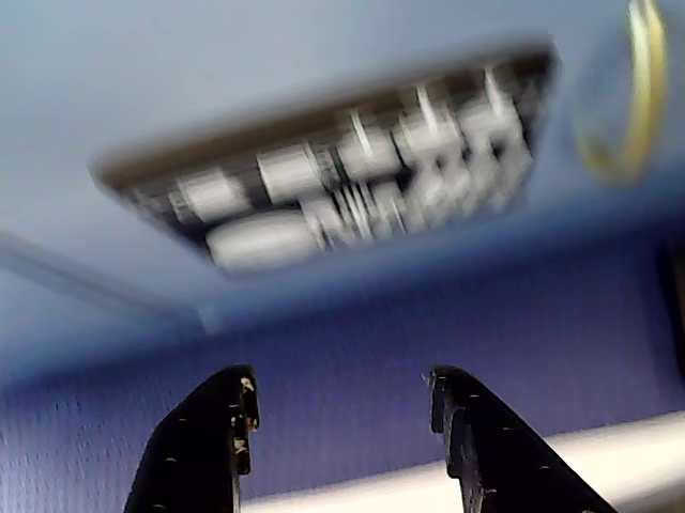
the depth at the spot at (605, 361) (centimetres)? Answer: 35.8
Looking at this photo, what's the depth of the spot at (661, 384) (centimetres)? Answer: 35.3
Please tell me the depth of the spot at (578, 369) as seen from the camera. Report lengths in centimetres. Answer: 35.8
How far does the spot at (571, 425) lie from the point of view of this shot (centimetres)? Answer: 35.3
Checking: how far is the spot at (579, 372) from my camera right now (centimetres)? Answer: 35.8
